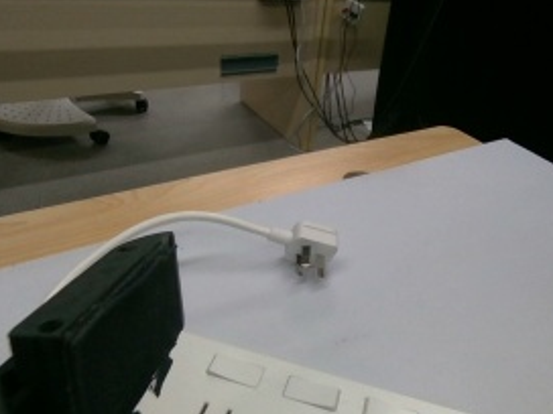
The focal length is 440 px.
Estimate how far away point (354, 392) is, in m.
0.244
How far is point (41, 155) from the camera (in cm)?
159.1
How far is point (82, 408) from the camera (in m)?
0.061
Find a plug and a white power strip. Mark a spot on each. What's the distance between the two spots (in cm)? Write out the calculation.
Plug: pixel (314, 244), depth ≈ 33.3 cm
White power strip: pixel (247, 410), depth ≈ 22.6 cm
Gap in the image plane ≈ 8.6 cm
Depth gap = 33.3 − 22.6 = 10.7 cm
Distance = √(gap in the image plane² + depth gap²) = √(8.6² + 10.7²) = 13.7 cm
